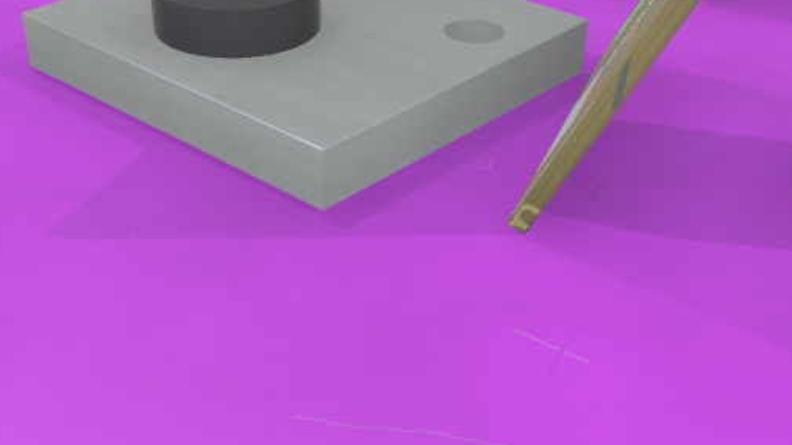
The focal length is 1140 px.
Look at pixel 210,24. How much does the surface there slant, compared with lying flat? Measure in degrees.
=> 90
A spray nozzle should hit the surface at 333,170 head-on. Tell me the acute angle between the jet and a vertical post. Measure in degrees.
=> 90
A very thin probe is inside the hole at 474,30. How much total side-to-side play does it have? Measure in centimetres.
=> 2.0
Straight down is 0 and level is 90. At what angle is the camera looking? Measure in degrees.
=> 59
